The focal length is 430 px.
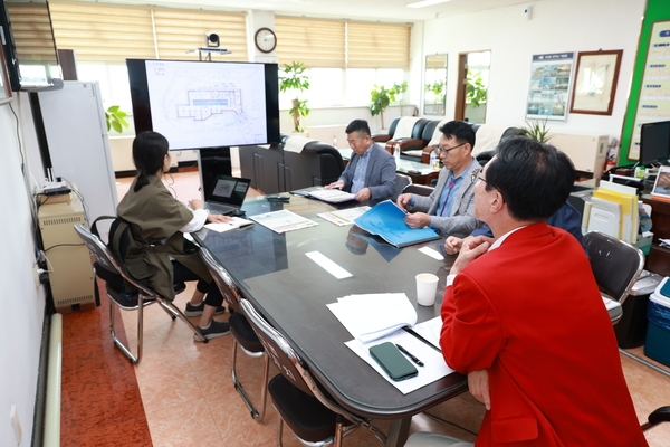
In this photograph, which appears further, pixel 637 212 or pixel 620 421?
pixel 637 212

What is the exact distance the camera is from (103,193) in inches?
163

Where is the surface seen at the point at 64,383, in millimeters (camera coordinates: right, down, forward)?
(-1454, 860, 2330)

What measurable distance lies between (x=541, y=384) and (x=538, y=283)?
238 mm

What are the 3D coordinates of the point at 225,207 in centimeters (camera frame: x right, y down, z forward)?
(-71, -10, 280)

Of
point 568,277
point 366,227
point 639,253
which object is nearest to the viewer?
point 568,277

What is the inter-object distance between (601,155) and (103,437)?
22.4 feet

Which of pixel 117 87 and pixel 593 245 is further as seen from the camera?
pixel 117 87

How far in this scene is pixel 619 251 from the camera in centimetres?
192

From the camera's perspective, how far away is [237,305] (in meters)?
1.78

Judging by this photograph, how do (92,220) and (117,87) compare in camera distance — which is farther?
(117,87)

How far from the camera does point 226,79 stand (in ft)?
10.6

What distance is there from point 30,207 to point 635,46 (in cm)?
709

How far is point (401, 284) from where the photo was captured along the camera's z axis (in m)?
1.70

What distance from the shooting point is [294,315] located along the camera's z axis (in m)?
1.50

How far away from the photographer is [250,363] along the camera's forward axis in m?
2.49

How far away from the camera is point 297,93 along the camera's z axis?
8664 mm

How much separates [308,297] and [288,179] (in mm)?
3665

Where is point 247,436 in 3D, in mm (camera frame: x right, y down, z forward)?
(-398, 966, 1972)

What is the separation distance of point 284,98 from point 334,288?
7586 millimetres

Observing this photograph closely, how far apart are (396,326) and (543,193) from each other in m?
0.58

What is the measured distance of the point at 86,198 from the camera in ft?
13.4

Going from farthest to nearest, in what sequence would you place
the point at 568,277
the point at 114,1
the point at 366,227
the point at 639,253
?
1. the point at 114,1
2. the point at 366,227
3. the point at 639,253
4. the point at 568,277
